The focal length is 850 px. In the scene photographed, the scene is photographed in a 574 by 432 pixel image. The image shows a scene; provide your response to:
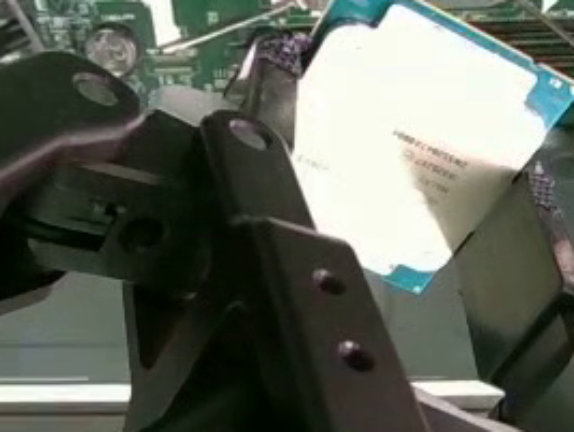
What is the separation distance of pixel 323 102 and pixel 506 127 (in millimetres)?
32

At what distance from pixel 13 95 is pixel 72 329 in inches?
6.77

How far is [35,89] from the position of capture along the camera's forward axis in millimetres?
103

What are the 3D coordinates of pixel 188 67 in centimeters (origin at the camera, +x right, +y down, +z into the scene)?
(-3.9, -6.0, 34.3)

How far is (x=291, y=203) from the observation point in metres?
0.10

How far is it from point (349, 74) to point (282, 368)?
7.1 centimetres

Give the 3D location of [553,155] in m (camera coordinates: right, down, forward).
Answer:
(0.108, -0.024, 0.340)

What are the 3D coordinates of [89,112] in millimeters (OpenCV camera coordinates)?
(-24, -12, 104)

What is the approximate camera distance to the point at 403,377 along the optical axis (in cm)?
8.0

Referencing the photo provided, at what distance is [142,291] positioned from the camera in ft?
0.38

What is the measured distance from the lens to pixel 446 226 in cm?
15.4

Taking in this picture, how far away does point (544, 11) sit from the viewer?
0.32 metres

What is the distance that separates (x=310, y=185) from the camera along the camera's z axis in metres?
0.15

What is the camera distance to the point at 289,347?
0.257 feet

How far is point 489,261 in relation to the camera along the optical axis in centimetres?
14.5
